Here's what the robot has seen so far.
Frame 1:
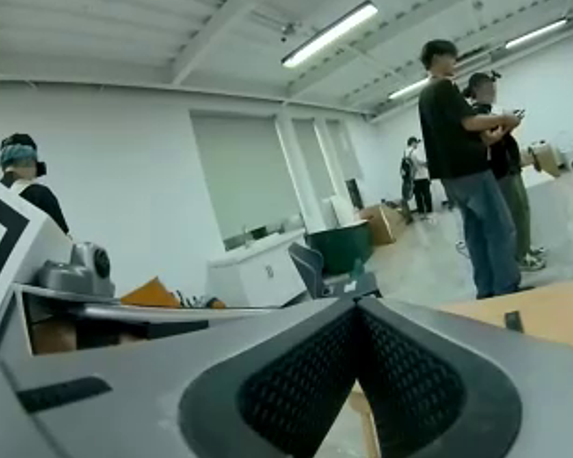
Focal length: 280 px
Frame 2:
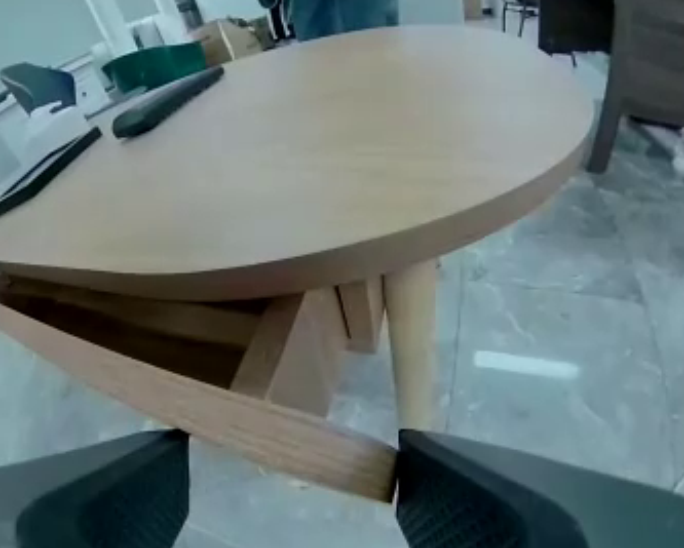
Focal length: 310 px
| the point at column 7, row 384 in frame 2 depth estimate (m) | 0.57 |
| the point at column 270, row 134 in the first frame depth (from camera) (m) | 4.10 |
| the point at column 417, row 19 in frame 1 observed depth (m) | 2.42 |
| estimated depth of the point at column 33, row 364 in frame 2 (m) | 0.62 |
